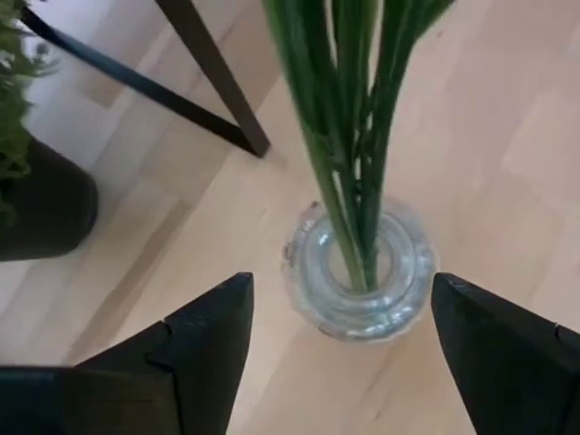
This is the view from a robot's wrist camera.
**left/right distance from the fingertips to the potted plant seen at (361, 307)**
Right by 0.4 inches.

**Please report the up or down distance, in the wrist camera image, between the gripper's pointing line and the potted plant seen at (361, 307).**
Down by 0.5 inches.

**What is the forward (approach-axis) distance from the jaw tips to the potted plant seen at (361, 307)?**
0.4 inches.

